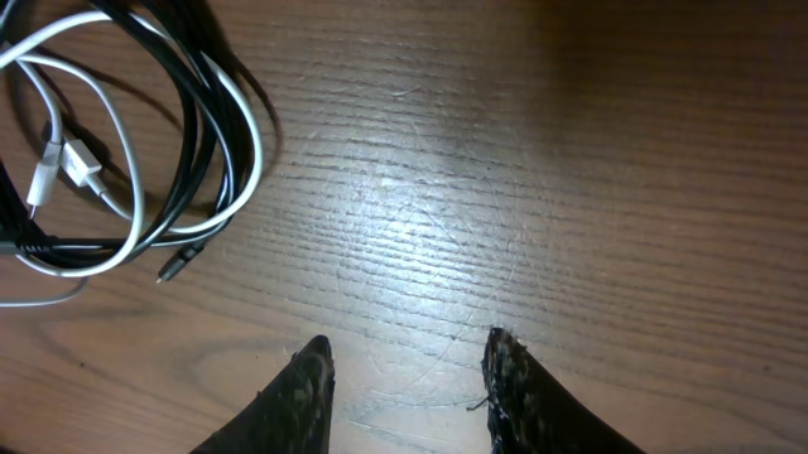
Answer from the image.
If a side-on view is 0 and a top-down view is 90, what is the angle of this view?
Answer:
60°
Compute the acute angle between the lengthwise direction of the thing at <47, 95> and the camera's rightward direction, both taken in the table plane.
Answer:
89°
